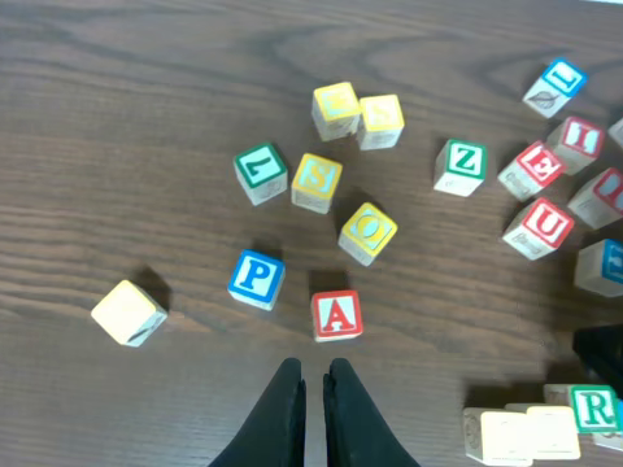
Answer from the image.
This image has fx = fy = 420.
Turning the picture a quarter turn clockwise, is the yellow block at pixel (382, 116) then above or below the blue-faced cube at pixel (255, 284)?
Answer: below
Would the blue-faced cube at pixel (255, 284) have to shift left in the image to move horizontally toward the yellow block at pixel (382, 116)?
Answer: no
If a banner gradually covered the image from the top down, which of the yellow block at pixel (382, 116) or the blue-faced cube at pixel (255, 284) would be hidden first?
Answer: the yellow block
